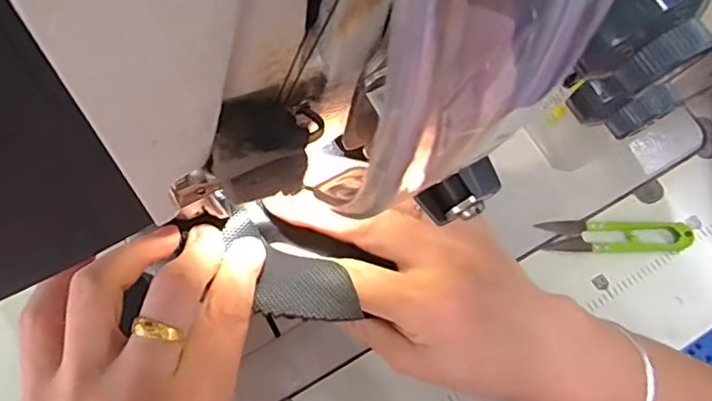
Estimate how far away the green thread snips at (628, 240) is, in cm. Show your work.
Opposite edges: (536, 227), (693, 229)
True size ~ 12.3 cm
Size in pixels = sqrt((693 - 536)**2 + (229 - 227)**2) = 157 px
Focal length ~ 600 px
Depth = focal length * true size / size in pixels = 600 * 12.3 / 157 = 47.0 cm
